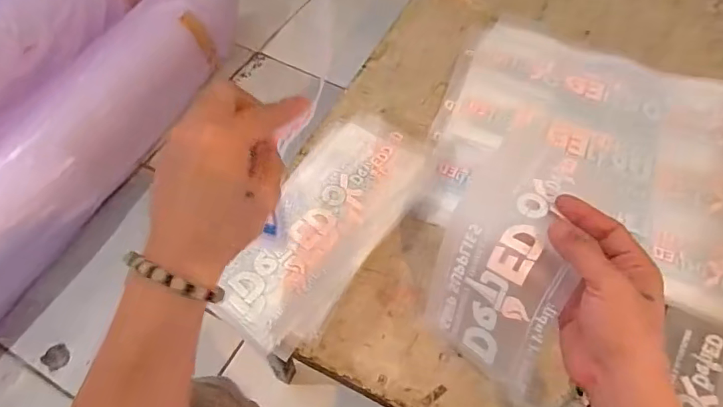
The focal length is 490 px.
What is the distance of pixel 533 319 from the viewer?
1.225 ft

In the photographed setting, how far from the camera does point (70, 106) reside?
0.92 m

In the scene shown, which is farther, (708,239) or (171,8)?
(171,8)

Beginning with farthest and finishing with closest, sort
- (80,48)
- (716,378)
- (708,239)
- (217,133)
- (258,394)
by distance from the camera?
(80,48) → (258,394) → (708,239) → (716,378) → (217,133)

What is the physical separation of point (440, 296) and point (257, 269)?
179 millimetres

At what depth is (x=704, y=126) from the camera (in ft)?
2.00

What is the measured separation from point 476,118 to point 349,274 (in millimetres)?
259

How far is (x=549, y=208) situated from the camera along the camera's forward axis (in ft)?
1.33

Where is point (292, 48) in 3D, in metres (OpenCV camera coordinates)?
(-0.178, -0.403, 1.276)

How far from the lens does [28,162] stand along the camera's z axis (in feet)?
2.70

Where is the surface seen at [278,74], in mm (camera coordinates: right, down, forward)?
(-204, -317, 1213)

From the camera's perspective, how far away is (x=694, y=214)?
537mm

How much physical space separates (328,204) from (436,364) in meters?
0.20

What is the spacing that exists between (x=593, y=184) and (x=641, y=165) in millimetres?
71

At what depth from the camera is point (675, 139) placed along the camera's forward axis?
0.60 m

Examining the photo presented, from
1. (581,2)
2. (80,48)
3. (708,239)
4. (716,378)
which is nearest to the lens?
(716,378)

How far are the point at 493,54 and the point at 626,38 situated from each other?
216 millimetres

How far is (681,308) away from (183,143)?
0.47 m

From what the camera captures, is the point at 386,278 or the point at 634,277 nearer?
the point at 634,277

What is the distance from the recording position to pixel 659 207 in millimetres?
542

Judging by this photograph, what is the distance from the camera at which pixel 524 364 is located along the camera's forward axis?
386 mm

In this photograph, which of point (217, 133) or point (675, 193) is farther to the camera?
point (675, 193)

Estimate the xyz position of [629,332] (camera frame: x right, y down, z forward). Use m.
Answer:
(0.173, 0.083, 0.317)
